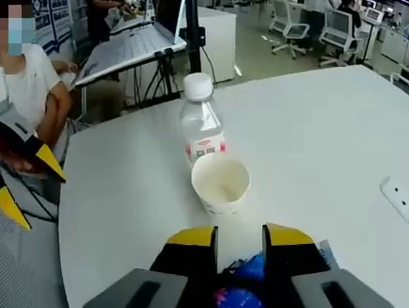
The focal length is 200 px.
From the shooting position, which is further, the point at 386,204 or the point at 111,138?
the point at 111,138

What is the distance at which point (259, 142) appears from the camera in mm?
377

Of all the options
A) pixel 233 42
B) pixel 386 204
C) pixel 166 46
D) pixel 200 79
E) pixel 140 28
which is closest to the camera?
pixel 200 79

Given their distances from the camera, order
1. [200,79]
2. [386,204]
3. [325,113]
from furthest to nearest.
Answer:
[325,113]
[386,204]
[200,79]

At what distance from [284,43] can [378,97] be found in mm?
2806

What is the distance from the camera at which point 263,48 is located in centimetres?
280.2

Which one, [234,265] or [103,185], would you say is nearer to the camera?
[234,265]

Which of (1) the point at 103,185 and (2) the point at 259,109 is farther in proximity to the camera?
(2) the point at 259,109

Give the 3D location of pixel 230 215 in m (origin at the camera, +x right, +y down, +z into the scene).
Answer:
(0.037, 0.092, 0.281)

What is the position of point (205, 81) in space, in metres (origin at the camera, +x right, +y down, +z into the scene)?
(0.000, -0.078, 0.205)

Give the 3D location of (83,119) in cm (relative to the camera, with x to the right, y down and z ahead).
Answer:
(-86.4, -21.3, 120.8)

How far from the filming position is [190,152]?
0.262 m

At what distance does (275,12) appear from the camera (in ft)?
7.639

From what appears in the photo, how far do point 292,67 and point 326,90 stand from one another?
7.065 feet

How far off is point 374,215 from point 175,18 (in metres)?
0.553

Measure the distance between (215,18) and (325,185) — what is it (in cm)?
177.7

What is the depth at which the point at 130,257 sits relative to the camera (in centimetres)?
24.8

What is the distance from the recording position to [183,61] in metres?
2.308

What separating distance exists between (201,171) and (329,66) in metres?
2.979

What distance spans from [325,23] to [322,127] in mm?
2746

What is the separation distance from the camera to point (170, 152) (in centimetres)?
38.1

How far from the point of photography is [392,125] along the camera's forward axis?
36.5 centimetres

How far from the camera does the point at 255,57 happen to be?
2505 millimetres
